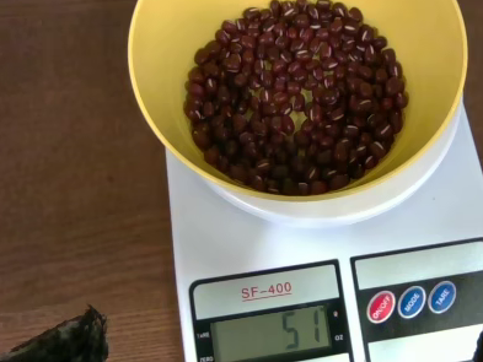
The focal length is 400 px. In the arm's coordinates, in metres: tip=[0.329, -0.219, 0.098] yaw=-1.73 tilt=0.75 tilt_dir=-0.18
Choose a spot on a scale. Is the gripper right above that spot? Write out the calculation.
Scale: pixel (337, 314)
Going straight down, the gripper lands at: (291, 331)
Offset right in the image ≈ 0.020 m
Offset up in the image ≈ 0.007 m
Image right, in the arm's axes = (cos(yaw), sin(yaw)) = (cos(-1.73), sin(-1.73)) = (-0.159, -0.987)
Image up, in the arm's axes = (-sin(yaw), cos(yaw)) = (0.987, -0.159)
Move = offset right × image right + offset up × image up = 0.020 × (-0.159, -0.987) + 0.007 × (0.987, -0.159) = (0.004, -0.021) m
Goal = tip + move = (0.329, -0.219) + (0.004, -0.021) = (0.333, -0.240) m
Length of the move = √(0.004² + (-0.021)²) = 0.021 m
Lined up (within 0.02 m)? 0.021 ≥ 0.02, so no
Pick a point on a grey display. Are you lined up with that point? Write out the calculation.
Grey display: pixel (279, 333)
Going straight down, the gripper lands at: (291, 331)
Offset right in the image ≈ -0.006 m
Offset up in the image ≈ -0.001 m
Image right, in the arm's axes = (cos(yaw), sin(yaw)) = (cos(-1.73), sin(-1.73)) = (-0.159, -0.987)
Image up, in the arm's axes = (-sin(yaw), cos(yaw)) = (0.987, -0.159)
Move = offset right × image right + offset up × image up = -0.006 × (-0.159, -0.987) + (-0.001) × (0.987, -0.159) = (0.000, 0.006) m
Goal = tip + move = (0.329, -0.219) + (0.000, 0.006) = (0.329, -0.213) m
Length of the move = √(0.000² + 0.006²) = 0.006 m
Lined up (within 0.02 m)? 0.006 < 0.02, so yes
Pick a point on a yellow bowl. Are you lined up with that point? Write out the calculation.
Yellow bowl: pixel (408, 5)
Going straight down, the gripper lands at: (291, 331)
Offset right in the image ≈ 0.047 m
Offset up in the image ≈ 0.130 m
Image right, in the arm's axes = (cos(yaw), sin(yaw)) = (cos(-1.73), sin(-1.73)) = (-0.159, -0.987)
Image up, in the arm's axes = (-sin(yaw), cos(yaw)) = (0.987, -0.159)
Move = offset right × image right + offset up × image up = 0.047 × (-0.159, -0.987) + 0.130 × (0.987, -0.159) = (0.121, -0.067) m
Goal = tip + move = (0.329, -0.219) + (0.121, -0.067) = (0.450, -0.286) m
Length of the move = √(0.121² + (-0.067)²) = 0.138 m
Lined up (within 0.02 m)? 0.138 ≥ 0.02, so no
